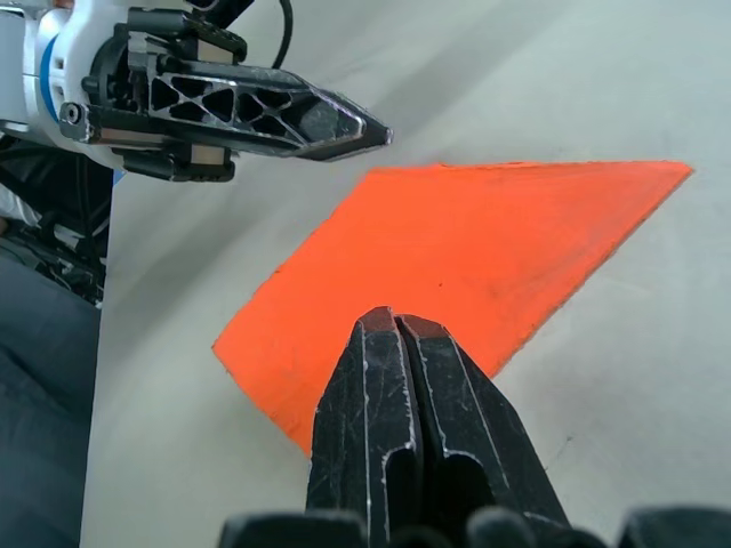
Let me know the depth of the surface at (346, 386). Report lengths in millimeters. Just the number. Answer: 69
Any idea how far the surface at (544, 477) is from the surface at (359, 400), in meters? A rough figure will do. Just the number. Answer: 0.03
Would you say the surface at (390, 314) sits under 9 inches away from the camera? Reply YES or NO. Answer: YES.
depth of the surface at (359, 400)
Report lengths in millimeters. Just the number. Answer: 65
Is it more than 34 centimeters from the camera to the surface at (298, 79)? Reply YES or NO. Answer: NO.
